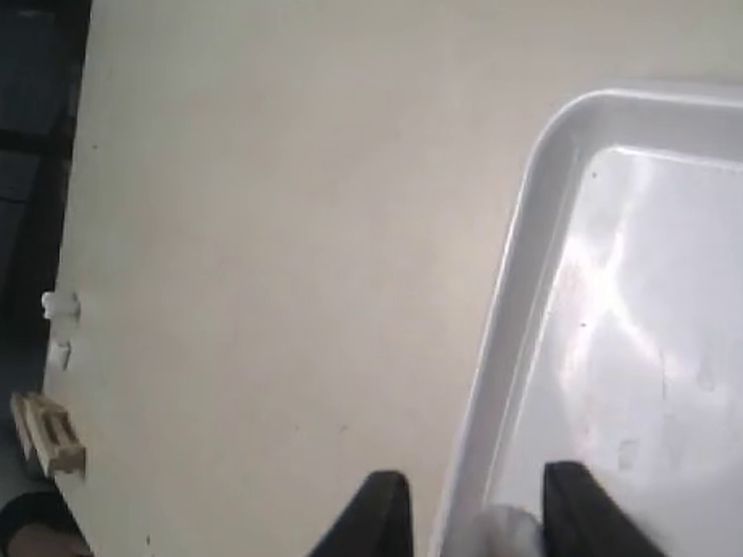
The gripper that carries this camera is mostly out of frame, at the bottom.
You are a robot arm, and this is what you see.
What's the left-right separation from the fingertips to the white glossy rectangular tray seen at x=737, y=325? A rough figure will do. right by 7 cm
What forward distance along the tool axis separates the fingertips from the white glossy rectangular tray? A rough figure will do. 9 cm
